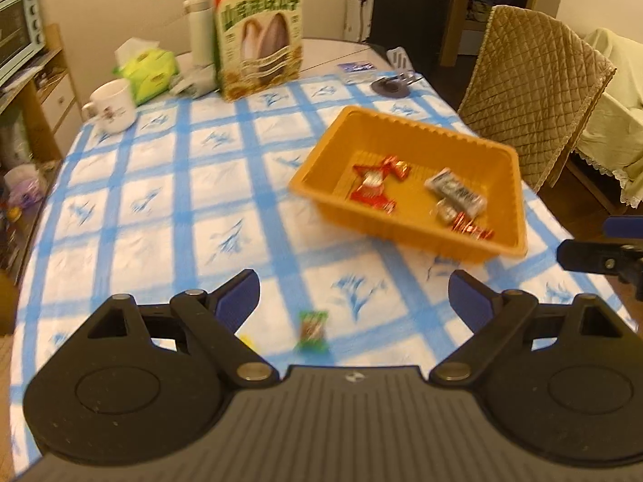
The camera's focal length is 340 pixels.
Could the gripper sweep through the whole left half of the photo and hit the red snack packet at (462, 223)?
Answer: no
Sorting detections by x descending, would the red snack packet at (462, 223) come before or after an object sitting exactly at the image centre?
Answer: before
